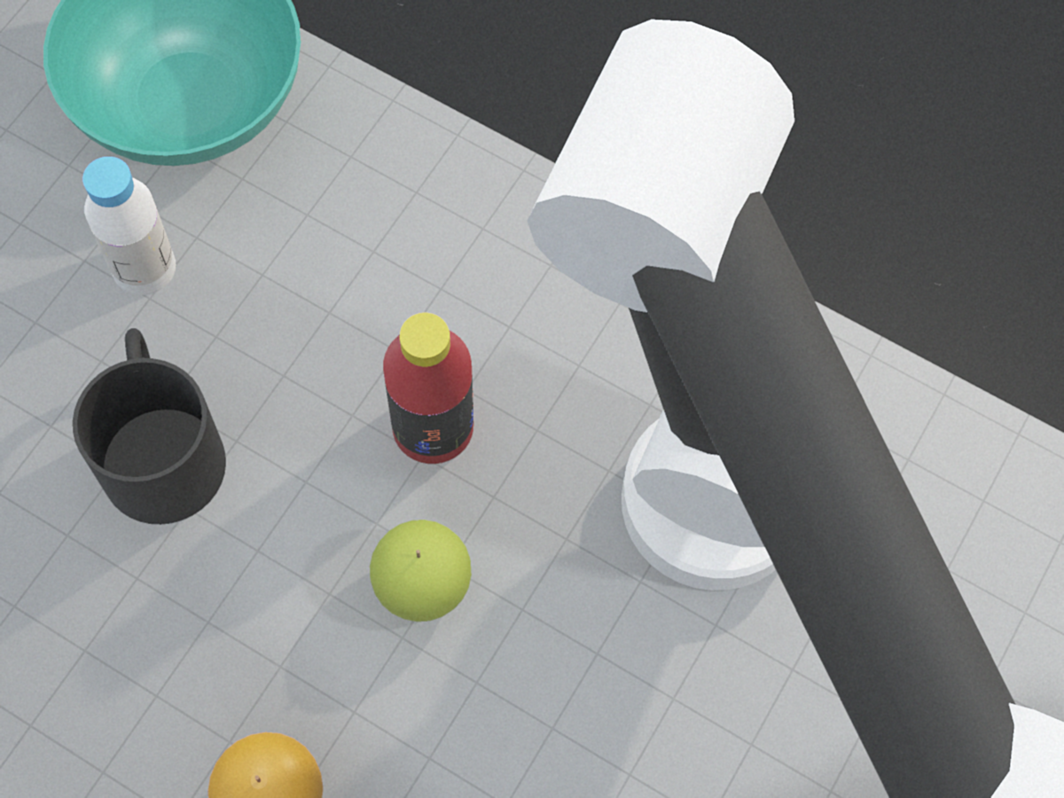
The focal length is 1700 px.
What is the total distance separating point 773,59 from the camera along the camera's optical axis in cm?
225.0

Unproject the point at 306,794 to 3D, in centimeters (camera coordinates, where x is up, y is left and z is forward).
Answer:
(-23.5, 13.4, 100.7)

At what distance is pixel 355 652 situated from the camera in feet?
3.589

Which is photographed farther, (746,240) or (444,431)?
(444,431)

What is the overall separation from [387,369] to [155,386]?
0.555ft

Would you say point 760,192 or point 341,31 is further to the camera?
point 341,31

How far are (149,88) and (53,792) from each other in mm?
513

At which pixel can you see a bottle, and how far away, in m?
(429, 390), 1.043 m

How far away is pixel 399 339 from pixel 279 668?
22.8 centimetres

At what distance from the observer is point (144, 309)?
118.6cm

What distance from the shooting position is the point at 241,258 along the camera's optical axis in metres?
1.203

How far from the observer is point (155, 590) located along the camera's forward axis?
110.7 cm

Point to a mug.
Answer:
(150, 437)

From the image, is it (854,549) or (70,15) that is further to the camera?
(70,15)

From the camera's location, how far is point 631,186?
738mm

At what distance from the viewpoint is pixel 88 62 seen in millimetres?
1233

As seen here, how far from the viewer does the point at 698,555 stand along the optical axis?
3.566 feet

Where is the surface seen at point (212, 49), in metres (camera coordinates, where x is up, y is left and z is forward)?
(0.260, 0.238, 1.264)

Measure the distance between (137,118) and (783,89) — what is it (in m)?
0.613
